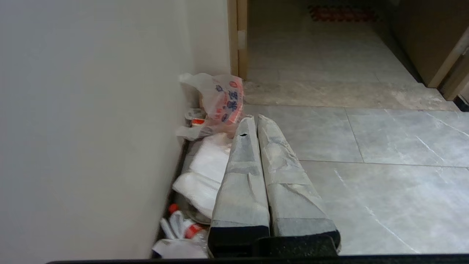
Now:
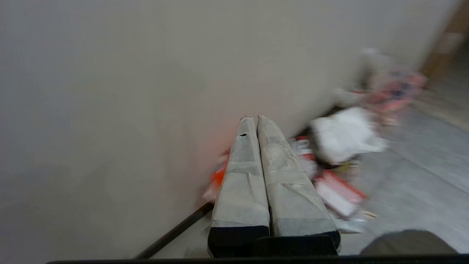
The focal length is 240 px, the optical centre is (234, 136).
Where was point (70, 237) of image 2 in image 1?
out of view
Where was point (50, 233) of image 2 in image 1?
out of view
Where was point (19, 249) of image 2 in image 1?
out of view
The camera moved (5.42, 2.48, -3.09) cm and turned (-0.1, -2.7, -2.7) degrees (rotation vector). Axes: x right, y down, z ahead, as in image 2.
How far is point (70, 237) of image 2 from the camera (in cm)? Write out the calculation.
Same point in image 1: out of view, so can't triangulate
Depth by eye ≈ 49.0 cm
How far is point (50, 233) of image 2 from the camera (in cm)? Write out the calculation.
Same point in image 1: out of view, so can't triangulate
Depth by eye ≈ 44.4 cm
